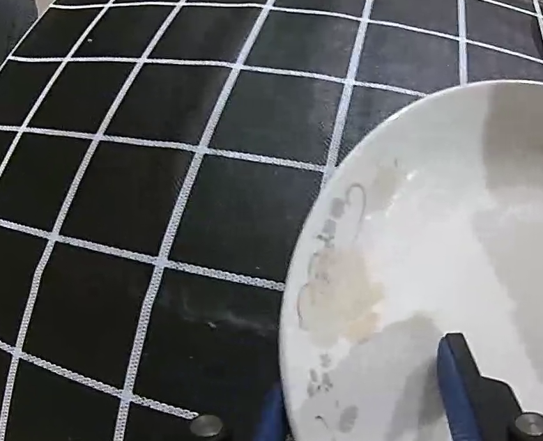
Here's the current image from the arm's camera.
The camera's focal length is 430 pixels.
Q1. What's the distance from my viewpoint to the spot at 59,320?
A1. Roughly 13.8 centimetres

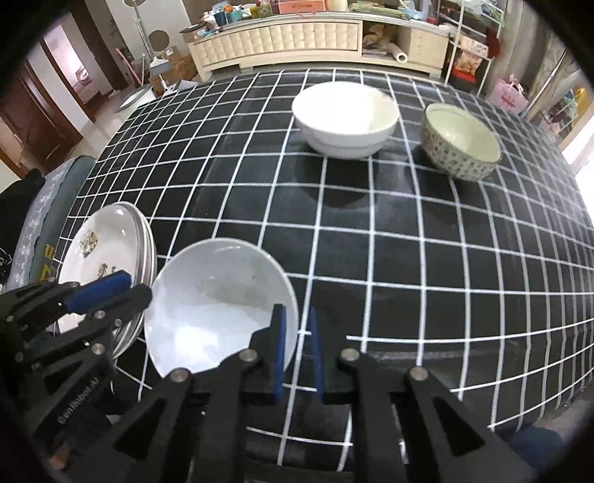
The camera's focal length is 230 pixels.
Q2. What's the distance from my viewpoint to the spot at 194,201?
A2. Roughly 23.9 centimetres

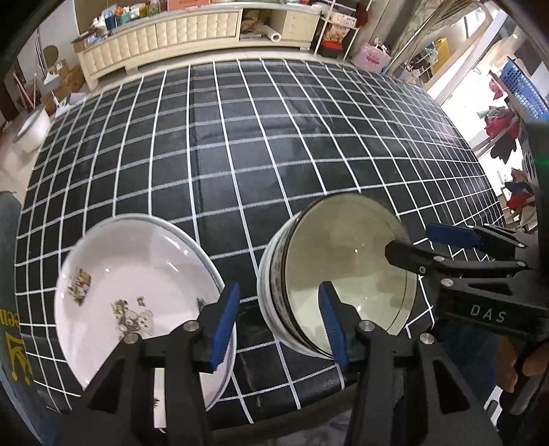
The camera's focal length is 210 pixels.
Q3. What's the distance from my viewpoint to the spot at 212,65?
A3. Roughly 31.3 centimetres

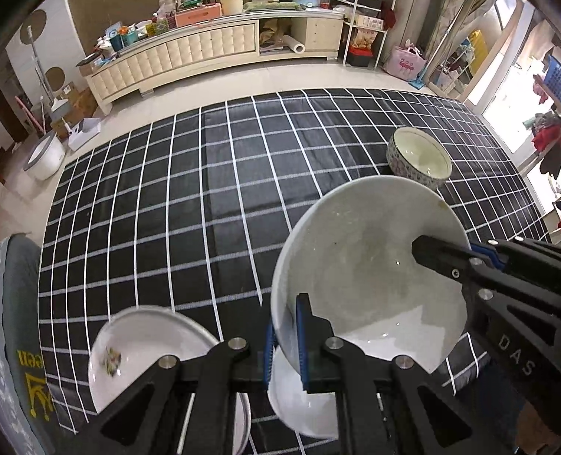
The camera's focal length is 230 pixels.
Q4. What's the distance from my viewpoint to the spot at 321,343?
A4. Roughly 7.5 centimetres

